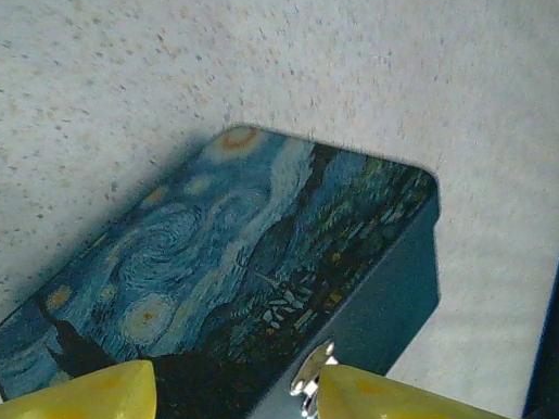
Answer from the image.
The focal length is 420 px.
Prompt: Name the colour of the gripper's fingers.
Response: Yellow

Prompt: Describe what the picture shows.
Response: A box decorated with a swirling Starry Night style painting and fitted with a metal clasp sits on a pale speckled surface, with two yellow gripper fingers at the bottom of the view.

Prompt: Does the TCP fall short of the painted lid at (208, 253) after 4 cm along its heading? True or false?
Response: true

Prompt: Follow the gripper's pointing line: does it get within 3.6 cm of the painted lid at (208, 253)? True or false?
Response: true

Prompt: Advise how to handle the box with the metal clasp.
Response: Hold it steady by its sides and release the clasp gently before trying to lift the lid.

